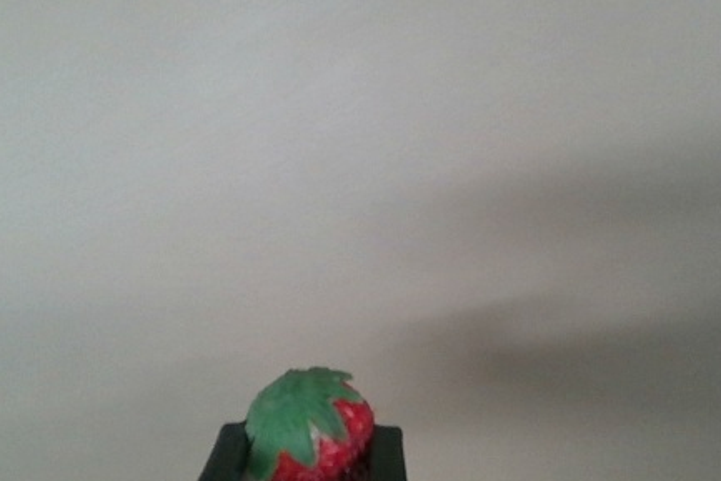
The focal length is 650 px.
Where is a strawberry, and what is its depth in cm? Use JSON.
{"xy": [310, 425], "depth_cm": 14.5}
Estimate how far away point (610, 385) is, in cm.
24.3
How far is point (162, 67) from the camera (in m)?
0.26
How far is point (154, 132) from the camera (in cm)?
26.1
